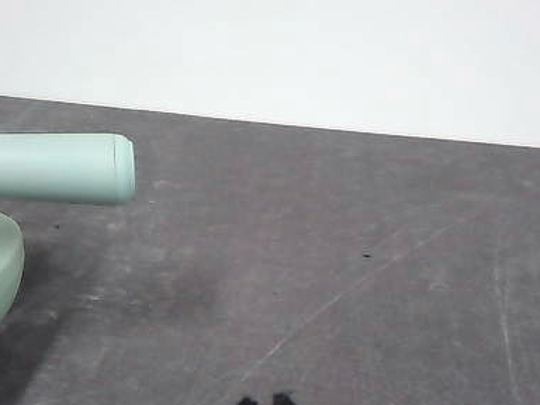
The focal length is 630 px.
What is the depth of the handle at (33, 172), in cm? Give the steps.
True size: about 2.7 cm
Edges: (33, 134), (33, 197)
Size in the image = 197 - 134 = 63 px
Depth = focal length * true size / size in the image = 630 * 2.7 / 63 = 27.0 cm
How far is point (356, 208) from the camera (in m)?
0.543
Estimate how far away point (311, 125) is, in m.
0.727
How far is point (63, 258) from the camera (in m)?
0.429
